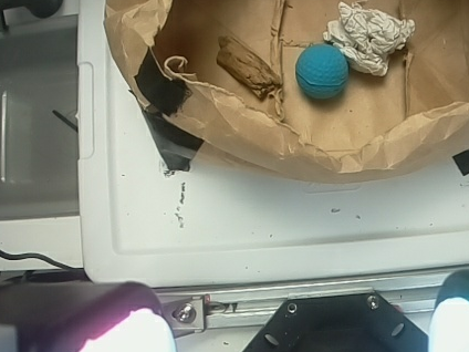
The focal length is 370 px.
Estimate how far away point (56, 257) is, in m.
0.29
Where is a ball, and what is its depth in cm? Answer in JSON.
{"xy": [321, 72], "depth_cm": 26.6}
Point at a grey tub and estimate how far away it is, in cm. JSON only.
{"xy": [8, 117], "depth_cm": 35.0}
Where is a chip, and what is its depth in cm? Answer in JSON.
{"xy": [248, 62], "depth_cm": 27.9}
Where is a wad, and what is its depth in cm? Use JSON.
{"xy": [368, 34], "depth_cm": 27.1}
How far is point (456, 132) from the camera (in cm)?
17.6
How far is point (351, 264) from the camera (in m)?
0.29
